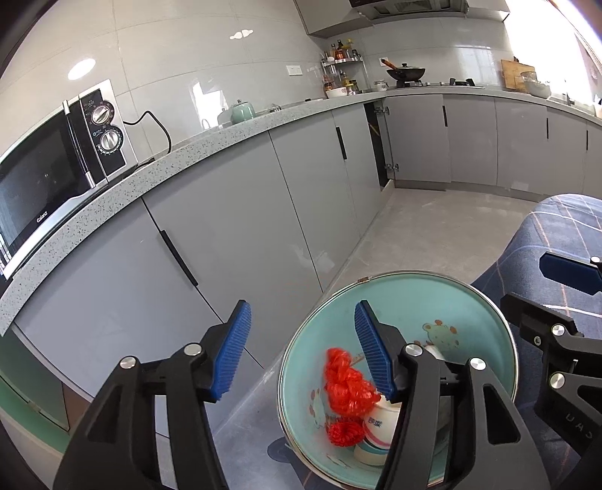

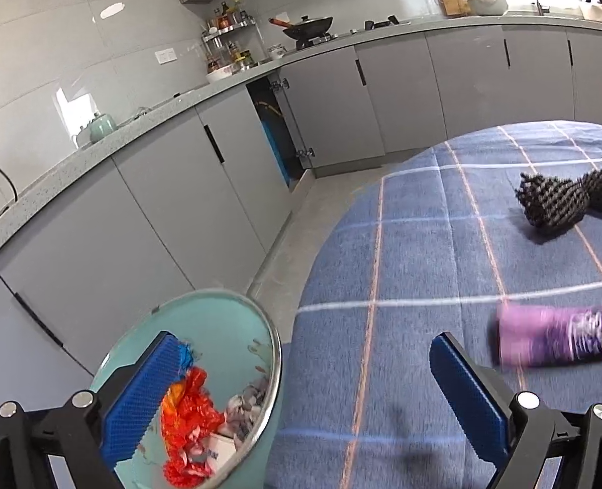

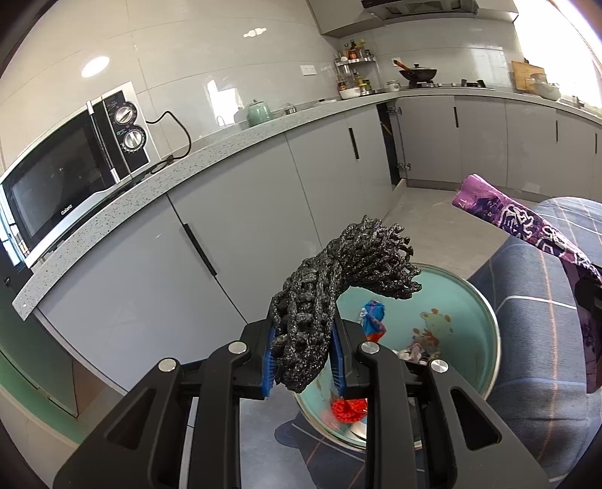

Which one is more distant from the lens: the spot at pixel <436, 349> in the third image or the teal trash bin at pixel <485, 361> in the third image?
the spot at pixel <436, 349> in the third image
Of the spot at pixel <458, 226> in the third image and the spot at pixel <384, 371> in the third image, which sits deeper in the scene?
the spot at pixel <458, 226> in the third image
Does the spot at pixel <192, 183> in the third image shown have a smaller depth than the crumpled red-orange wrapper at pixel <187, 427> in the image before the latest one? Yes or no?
no
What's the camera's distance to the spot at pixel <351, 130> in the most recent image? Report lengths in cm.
93 centimeters
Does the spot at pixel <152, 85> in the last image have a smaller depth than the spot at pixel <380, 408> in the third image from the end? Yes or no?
no
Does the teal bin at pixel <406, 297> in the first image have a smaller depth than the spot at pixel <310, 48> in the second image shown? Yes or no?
yes
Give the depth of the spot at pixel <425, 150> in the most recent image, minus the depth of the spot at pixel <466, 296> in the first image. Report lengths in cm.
127 centimeters
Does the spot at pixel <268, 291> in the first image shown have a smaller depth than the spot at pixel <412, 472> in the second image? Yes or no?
no
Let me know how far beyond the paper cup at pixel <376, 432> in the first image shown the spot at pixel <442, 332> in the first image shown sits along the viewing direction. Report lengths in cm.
5 centimeters
